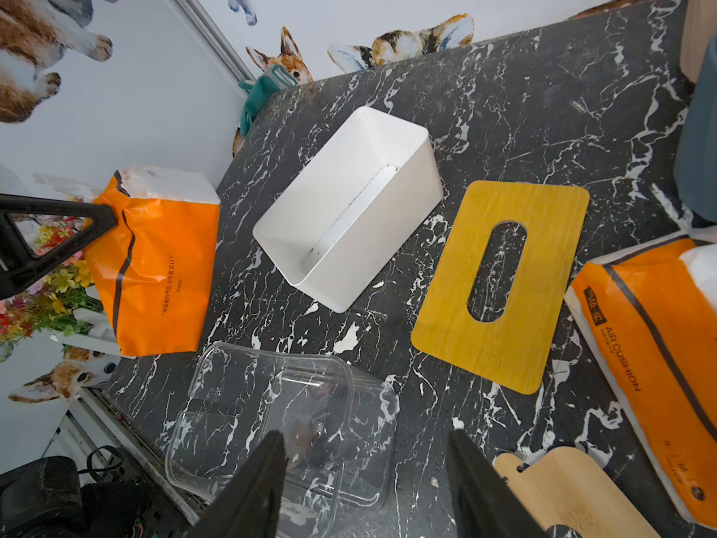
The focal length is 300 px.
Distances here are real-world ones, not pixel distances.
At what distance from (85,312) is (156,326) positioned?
305 mm

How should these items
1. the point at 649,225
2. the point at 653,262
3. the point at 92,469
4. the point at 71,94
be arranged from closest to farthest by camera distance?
the point at 653,262 < the point at 649,225 < the point at 92,469 < the point at 71,94

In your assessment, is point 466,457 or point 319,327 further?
point 319,327

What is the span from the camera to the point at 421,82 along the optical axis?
51.4 cm

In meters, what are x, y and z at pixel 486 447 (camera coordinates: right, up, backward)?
(0.112, -0.146, -0.258)

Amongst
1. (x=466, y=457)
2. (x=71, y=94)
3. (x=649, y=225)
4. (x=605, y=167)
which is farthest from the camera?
(x=71, y=94)

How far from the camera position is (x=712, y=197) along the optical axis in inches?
8.70

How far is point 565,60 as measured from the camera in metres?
0.39

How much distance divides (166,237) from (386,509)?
312 millimetres

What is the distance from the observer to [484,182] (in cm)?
36.7

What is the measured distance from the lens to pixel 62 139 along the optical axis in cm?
54.0

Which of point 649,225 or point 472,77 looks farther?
point 472,77

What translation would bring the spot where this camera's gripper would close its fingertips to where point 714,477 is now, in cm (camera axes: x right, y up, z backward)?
(18.8, -5.3, -6.0)

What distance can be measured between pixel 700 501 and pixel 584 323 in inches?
4.55

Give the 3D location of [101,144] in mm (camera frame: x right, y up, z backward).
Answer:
(-483, 219, -581)

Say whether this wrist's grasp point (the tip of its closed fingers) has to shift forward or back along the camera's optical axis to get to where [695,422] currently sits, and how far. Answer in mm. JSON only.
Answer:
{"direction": "forward", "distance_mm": 67}

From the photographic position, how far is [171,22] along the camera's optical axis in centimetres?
64.5

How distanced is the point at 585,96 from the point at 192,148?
75.0 cm

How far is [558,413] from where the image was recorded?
9.63 inches

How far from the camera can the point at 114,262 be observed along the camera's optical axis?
279mm

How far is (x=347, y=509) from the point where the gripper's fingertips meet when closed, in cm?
25.6

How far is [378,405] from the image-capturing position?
31.6cm

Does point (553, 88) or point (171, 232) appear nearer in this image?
point (171, 232)

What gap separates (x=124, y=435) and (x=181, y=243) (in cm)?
38.8

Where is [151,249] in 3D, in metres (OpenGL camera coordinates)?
(-0.191, 0.016, -0.283)

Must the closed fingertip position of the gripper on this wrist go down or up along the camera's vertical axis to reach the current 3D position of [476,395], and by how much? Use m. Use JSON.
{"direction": "down", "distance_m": 0.060}

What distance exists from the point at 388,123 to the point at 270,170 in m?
0.33
